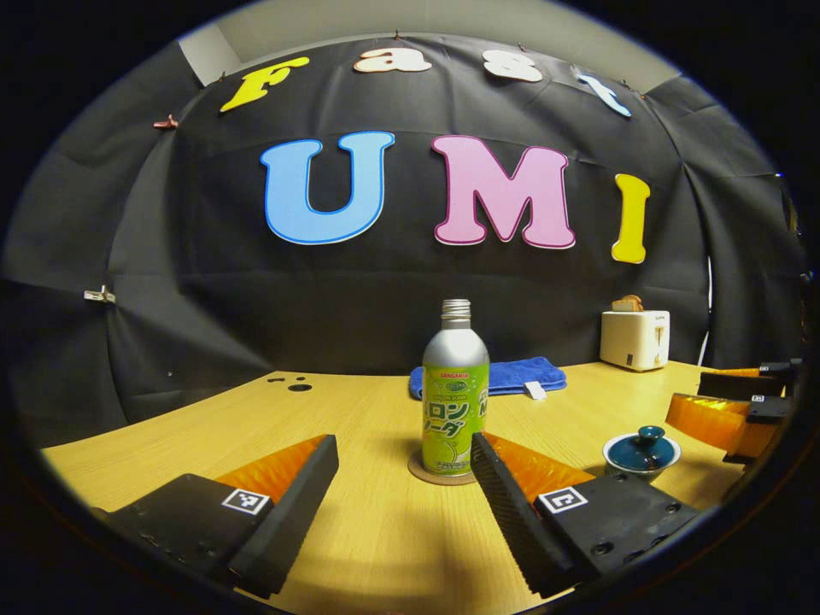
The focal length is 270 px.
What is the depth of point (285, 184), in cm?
53.9
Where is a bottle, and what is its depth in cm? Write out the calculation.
Position in the image: (455, 357)
Edge pixels: (422, 386), (488, 388)
Apparent span = √((488 - 422)² + (388 - 386)²) = 66 px
Actual span ≈ 6.3 cm
Distance from the camera = focal length × actual span / apparent span = 270 × 6.3 / 66 = 25.8 cm
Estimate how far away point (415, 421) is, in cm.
41.0
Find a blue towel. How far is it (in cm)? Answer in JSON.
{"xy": [516, 372], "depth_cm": 57.3}
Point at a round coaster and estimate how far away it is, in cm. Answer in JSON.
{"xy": [466, 479], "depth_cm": 23.4}
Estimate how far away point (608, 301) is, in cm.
61.6
